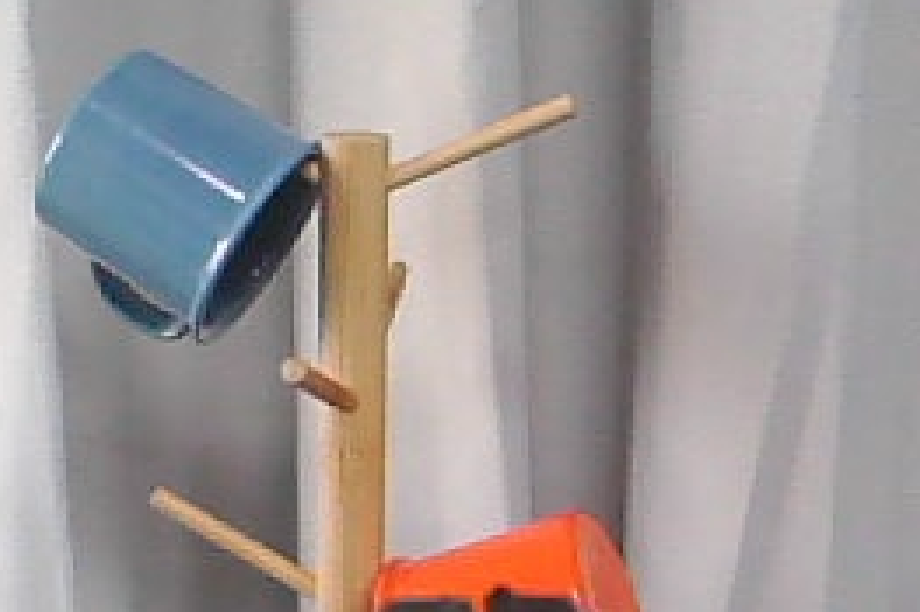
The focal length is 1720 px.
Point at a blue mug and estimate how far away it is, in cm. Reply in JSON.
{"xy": [176, 187], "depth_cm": 53.8}
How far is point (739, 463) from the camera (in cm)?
65.4
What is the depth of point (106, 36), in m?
0.683
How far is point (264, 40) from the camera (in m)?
0.679
